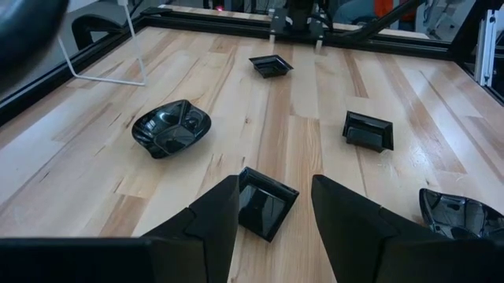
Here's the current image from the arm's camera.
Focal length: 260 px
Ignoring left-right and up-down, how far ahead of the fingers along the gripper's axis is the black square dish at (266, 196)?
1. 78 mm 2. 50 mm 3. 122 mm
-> 3.
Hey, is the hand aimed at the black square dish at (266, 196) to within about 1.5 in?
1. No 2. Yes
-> 1.
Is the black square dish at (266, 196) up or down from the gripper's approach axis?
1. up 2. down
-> 2.
